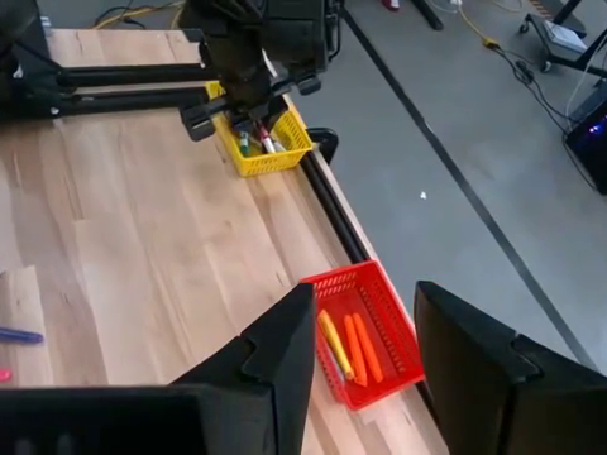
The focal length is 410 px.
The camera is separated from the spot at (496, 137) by 232 cm.
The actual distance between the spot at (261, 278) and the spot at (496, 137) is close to 223 cm.
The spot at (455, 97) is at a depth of 242 cm.
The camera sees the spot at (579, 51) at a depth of 289 cm.
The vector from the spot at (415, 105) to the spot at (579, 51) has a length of 167 cm.
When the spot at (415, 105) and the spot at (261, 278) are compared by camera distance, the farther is the spot at (415, 105).
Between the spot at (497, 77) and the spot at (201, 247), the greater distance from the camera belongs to the spot at (497, 77).
